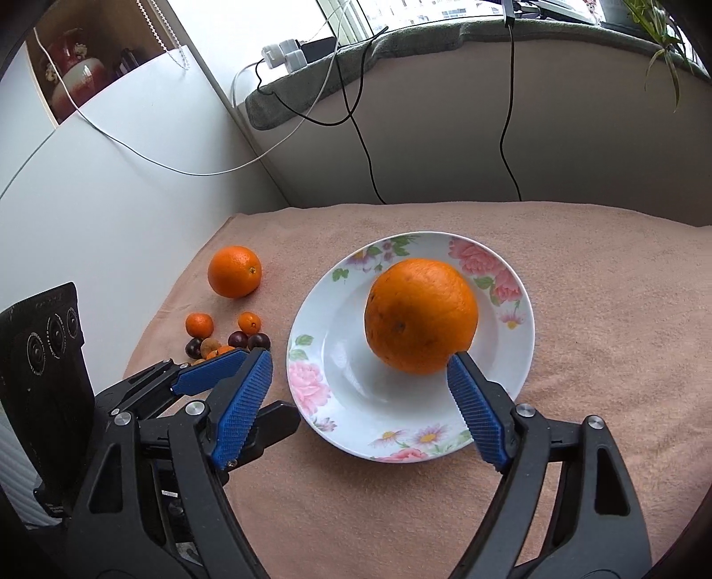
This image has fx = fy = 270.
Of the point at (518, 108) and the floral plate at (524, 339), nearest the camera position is the floral plate at (524, 339).
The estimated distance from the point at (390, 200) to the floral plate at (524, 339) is 396 mm.
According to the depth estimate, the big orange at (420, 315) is 146 mm from the camera.
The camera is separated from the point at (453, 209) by 281 mm.
